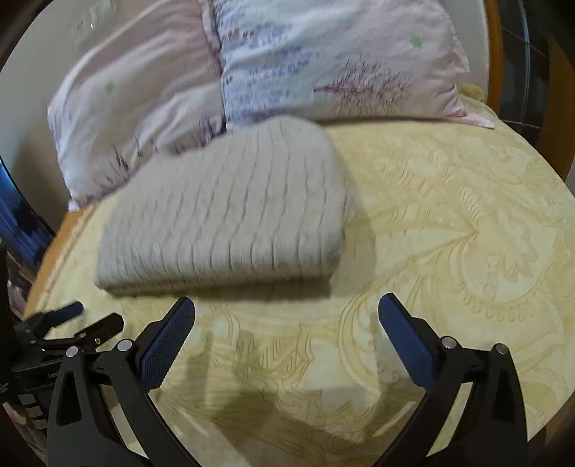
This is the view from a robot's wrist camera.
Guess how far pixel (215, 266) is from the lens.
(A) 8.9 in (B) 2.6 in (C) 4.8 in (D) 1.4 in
(C)
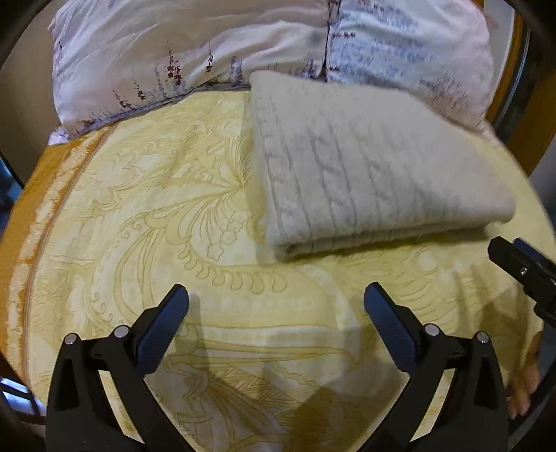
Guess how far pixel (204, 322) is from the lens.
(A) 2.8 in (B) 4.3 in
(B)
